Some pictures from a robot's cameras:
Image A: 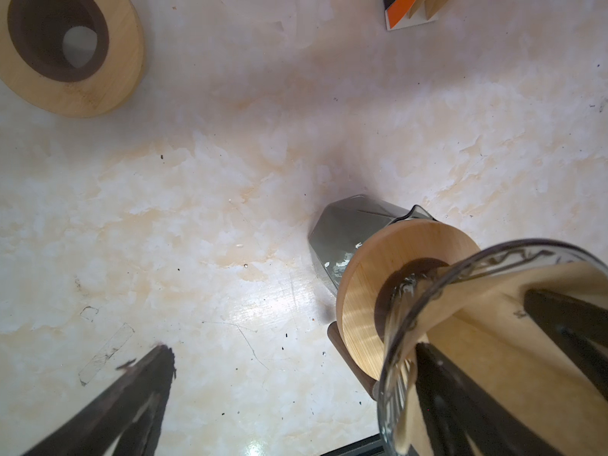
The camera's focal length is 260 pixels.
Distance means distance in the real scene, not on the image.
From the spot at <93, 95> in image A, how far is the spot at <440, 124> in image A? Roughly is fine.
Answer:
30 cm
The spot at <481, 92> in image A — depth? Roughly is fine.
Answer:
26 cm
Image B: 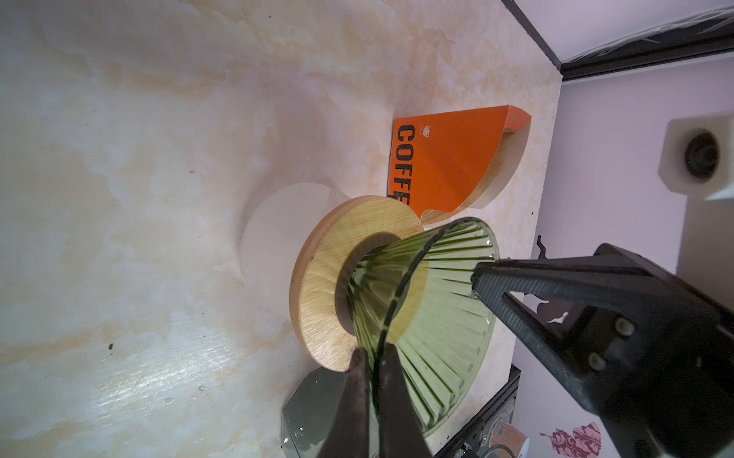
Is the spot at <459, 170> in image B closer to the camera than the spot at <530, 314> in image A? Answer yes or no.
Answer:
no
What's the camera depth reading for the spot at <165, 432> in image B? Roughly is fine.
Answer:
18 cm
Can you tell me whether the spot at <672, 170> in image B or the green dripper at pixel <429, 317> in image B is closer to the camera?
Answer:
the green dripper at pixel <429, 317> in image B
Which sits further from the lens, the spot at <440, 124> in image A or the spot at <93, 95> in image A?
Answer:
the spot at <440, 124> in image A
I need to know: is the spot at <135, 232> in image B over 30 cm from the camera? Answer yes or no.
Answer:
no
